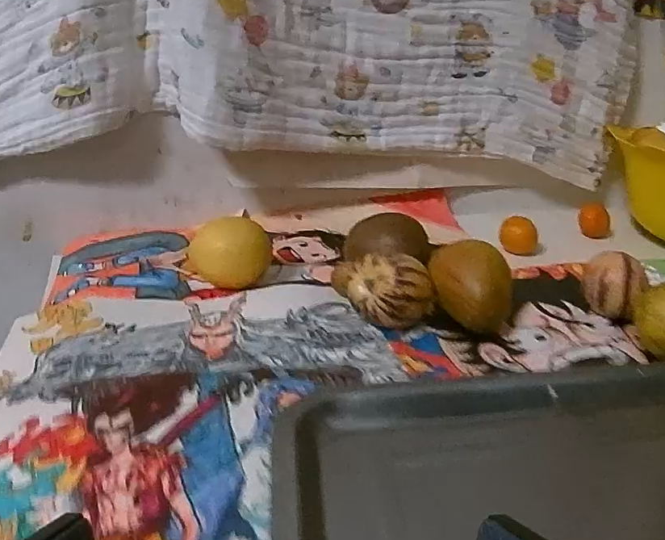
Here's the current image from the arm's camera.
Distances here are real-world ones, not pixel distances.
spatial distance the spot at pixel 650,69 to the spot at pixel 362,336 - 50.3 cm
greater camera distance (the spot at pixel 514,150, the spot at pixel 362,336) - The spot at pixel 514,150
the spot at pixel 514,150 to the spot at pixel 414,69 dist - 13.1 cm
